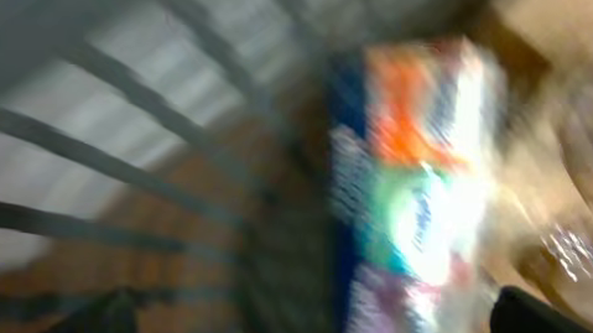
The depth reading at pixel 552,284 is 0.192 m.
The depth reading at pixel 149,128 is 0.185 m.
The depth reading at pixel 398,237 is 0.162 m.
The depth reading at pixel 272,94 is 0.211 m.
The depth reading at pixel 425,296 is 0.160 m.
